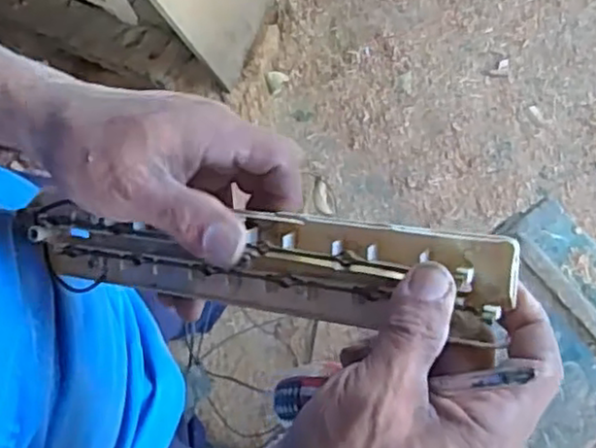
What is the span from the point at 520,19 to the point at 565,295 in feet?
2.745

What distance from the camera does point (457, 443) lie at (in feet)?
0.795

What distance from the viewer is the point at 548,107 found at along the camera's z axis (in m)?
1.437

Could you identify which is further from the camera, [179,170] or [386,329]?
[179,170]

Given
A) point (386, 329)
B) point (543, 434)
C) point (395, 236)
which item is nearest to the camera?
point (386, 329)

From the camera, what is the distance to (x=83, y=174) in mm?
292

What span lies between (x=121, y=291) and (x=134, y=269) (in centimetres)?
11.9

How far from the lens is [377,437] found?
237mm

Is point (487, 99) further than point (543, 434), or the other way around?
point (487, 99)

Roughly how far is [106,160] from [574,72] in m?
1.390

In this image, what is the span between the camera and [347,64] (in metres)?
1.494

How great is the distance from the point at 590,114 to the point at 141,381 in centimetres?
128.2

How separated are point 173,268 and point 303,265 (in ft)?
0.236

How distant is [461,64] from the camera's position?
1.474m

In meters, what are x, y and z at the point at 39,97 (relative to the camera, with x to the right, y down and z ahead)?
(-0.118, -0.058, 0.303)

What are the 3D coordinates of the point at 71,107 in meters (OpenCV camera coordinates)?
(-0.103, -0.053, 0.301)

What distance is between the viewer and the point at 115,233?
34.2 centimetres

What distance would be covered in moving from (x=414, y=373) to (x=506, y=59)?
1.358 m

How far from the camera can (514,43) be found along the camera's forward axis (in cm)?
146.8

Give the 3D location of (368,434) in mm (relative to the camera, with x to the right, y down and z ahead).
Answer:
(25, 73, 237)

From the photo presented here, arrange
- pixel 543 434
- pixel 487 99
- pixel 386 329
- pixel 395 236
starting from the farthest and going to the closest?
1. pixel 487 99
2. pixel 543 434
3. pixel 395 236
4. pixel 386 329

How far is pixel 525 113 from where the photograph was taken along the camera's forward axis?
1440mm

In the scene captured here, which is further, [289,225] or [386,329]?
[289,225]
